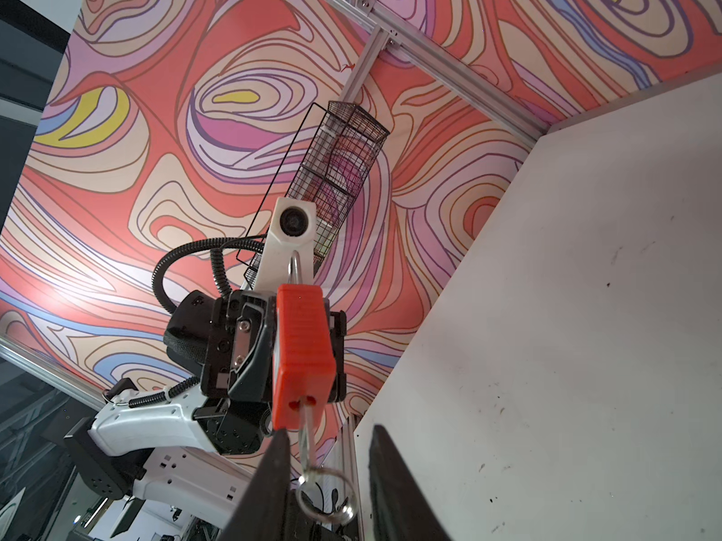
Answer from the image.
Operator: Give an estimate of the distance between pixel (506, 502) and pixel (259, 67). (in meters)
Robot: They're about 0.778 meters apart.
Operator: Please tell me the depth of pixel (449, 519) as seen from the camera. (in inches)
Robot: Its depth is about 14.3 inches.
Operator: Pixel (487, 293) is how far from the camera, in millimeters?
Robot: Its depth is about 526 millimeters.
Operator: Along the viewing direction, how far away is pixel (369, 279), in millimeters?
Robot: Approximately 725 millimeters.
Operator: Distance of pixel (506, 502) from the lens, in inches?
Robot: I'd estimate 12.5 inches.
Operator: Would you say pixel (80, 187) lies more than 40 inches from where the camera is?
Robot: no
